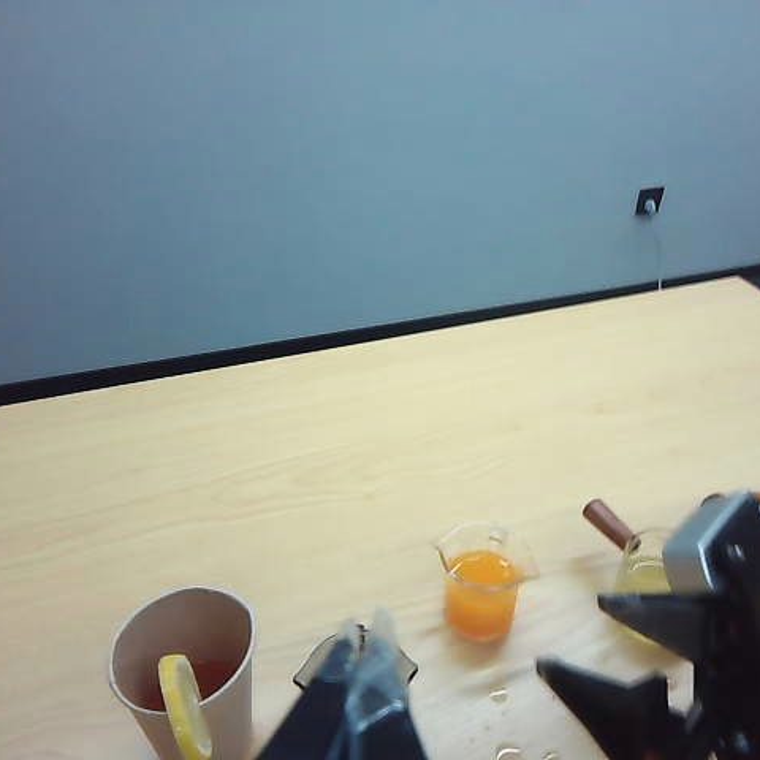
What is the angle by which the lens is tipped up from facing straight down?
55 degrees

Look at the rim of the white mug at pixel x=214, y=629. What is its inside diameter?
70 millimeters

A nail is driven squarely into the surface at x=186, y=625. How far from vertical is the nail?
81 degrees

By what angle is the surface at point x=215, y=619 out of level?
80 degrees

